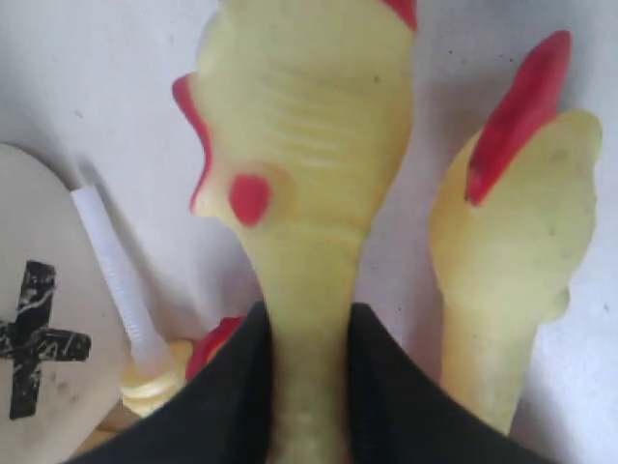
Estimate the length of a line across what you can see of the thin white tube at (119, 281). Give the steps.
Physical size ≈ 9.3 cm
Edges: (79, 189), (159, 373)
Size in the image = √((159 - 79)² + (373 - 189)²) = 201 px
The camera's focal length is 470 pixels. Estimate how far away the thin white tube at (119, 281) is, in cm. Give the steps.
Depth = focal length · physical size / size in the image = 470 · 9.3 / 201 = 21.7 cm
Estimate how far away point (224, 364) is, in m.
0.09
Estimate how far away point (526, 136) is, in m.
0.10
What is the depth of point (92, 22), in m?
0.19
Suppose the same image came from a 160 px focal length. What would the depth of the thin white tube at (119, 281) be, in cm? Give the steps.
Depth = focal length · physical size / size in the image = 160 · 9.3 / 201 = 7.4 cm
